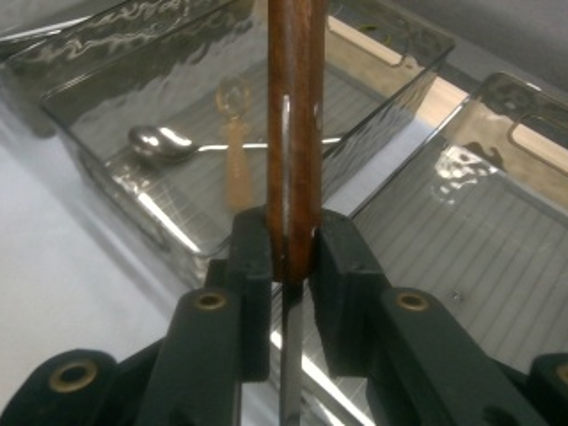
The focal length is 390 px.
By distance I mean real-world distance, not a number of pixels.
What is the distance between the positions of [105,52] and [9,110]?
102mm

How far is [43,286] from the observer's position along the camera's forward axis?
0.239m

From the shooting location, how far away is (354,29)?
35.3cm

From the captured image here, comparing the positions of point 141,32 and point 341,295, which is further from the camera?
point 141,32

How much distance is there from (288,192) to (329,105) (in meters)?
0.287

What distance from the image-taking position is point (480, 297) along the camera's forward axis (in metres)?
0.274

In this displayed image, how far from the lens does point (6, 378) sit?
208 mm

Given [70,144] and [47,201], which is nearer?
[70,144]

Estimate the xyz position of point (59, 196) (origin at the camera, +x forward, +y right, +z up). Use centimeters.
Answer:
(27.5, -16.8, 1.3)

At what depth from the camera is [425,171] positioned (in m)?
0.326

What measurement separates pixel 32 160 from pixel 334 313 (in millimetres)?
304

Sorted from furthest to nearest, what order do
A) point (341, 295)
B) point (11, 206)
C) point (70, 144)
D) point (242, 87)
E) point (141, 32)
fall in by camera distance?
point (242, 87) > point (141, 32) > point (11, 206) > point (70, 144) > point (341, 295)

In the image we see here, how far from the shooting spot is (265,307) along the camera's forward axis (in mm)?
73

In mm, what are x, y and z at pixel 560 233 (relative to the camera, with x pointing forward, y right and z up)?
(310, 210, -16)

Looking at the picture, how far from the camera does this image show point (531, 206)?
0.321 m

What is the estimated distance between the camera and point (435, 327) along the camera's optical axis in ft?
0.208

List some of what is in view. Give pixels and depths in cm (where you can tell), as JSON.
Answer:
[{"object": "spoon", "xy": [162, 144], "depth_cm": 28.7}, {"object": "wooden-handled utensil", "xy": [297, 107]}]

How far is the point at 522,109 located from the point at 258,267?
295 millimetres
